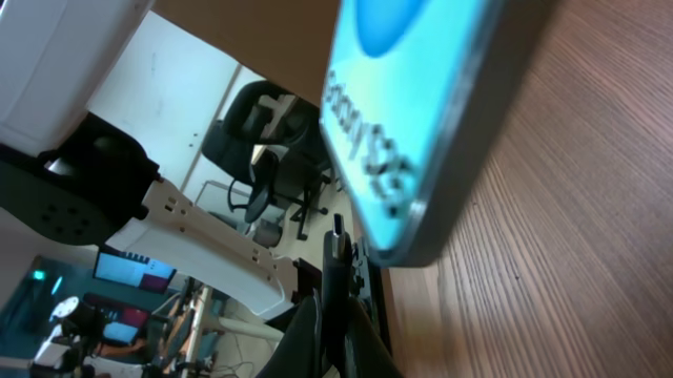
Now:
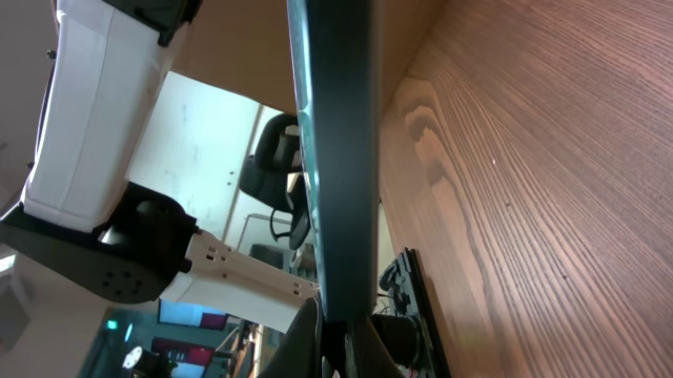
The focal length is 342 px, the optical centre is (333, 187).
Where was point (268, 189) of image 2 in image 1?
[232, 157]
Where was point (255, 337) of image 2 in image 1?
[196, 304]
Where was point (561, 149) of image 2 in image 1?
[534, 157]
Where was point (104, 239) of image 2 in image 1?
[52, 168]
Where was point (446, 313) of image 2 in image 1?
[397, 300]
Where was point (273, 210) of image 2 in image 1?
[233, 180]
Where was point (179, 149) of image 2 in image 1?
[142, 100]
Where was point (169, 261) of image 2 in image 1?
[123, 205]
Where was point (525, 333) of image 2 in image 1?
[471, 326]
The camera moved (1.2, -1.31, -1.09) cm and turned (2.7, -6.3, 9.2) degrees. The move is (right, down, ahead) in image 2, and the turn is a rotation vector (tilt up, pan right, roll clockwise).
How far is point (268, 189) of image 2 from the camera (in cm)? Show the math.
Same point in image 1: (232, 157)
Lens distortion: small
Corrected for the turn = (232, 157) rotated by (-2.7, 6.3, -9.2) degrees = (270, 187)
Shift in x = 270 - 268 = 2 px, too small to triangulate
Estimated depth ~ 302.3 cm
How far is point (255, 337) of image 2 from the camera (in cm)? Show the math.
Same point in image 1: (196, 304)
Lens distortion: small
Corrected for the turn = (196, 304) rotated by (-2.7, 6.3, -9.2) degrees = (257, 335)
Shift in x = 257 - 255 = 2 px, too small to triangulate
Estimated depth ~ 171.6 cm
